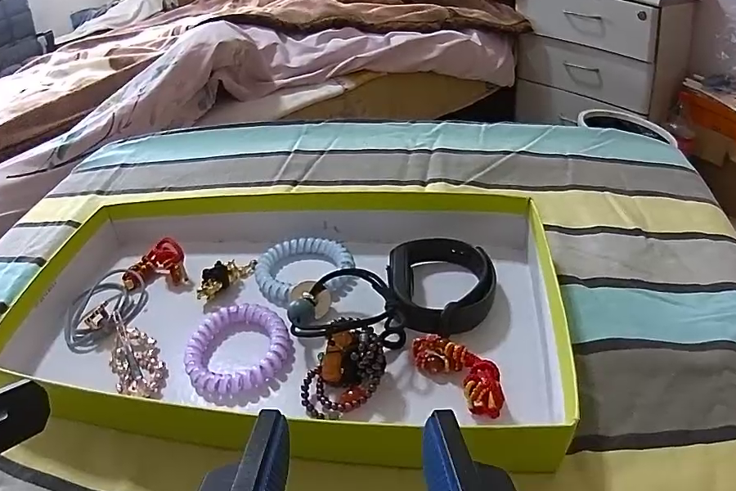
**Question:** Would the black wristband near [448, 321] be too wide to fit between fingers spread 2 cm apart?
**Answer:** Yes.

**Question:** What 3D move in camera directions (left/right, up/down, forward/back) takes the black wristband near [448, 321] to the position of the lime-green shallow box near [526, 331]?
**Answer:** 4.0 cm right; 0.6 cm down; 0.9 cm forward.

